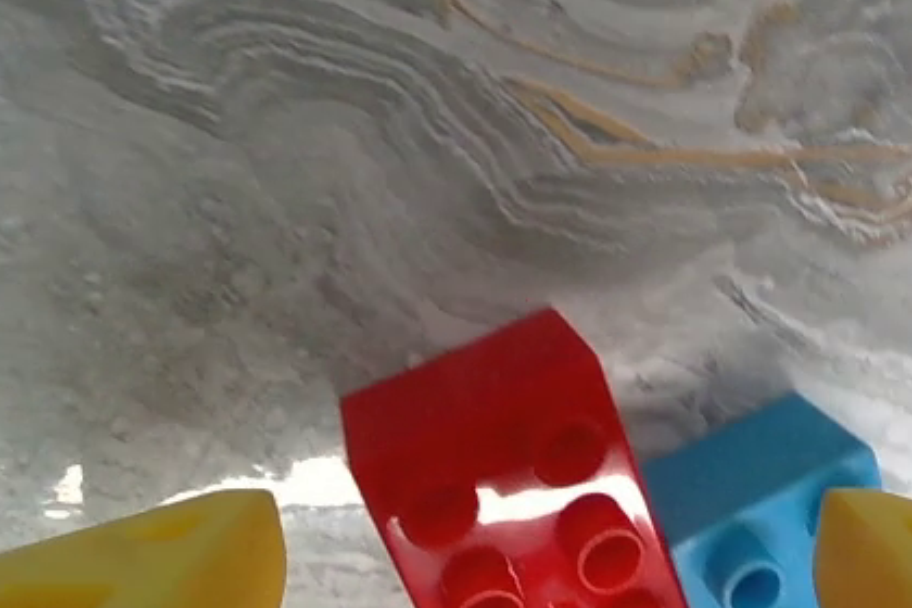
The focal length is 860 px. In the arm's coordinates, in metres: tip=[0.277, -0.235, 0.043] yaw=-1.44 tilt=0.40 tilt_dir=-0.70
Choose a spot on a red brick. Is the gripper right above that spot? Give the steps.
Red brick: at (526, 528)
Spot straight below the gripper: (525, 497)
Offset right in the image ≈ 0.000 m
Offset up in the image ≈ -0.004 m
Image right, in the arm's axes = (cos(yaw), sin(yaw)) = (cos(-1.44), sin(-1.44)) = (0.130, -0.991)
Image up, in the arm's axes = (-sin(yaw), cos(yaw)) = (0.991, 0.130)
Move = offset right · image right + offset up · image up = 0.000 · (0.130, -0.991) + (-0.004) · (0.991, 0.130) = (-0.004, -0.001) m
Target = tip + move = (0.277, -0.235) + (-0.004, -0.001) = (0.273, -0.236) m
Length of the move = √((-0.004)² + (-0.001)²) = 0.004 m
Lined up (within 0.02 m)? 0.004 < 0.02, so yes
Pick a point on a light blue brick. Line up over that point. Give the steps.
Light blue brick: at (754, 528)
Spot straight below the gripper: (525, 497)
Offset right in the image ≈ 0.032 m
Offset up in the image ≈ -0.010 m
Image right, in the arm's axes = (cos(yaw), sin(yaw)) = (cos(-1.44), sin(-1.44)) = (0.130, -0.991)
Image up, in the arm's axes = (-sin(yaw), cos(yaw)) = (0.991, 0.130)
Move = offset right · image right + offset up · image up = 0.032 · (0.130, -0.991) + (-0.010) · (0.991, 0.130) = (-0.006, -0.033) m
Target = tip + move = (0.277, -0.235) + (-0.006, -0.033) = (0.271, -0.268) m
Length of the move = √((-0.006)² + (-0.033)²) = 0.034 m
Lined up before moving (within 0.02 m)? 0.034 ≥ 0.02, so no
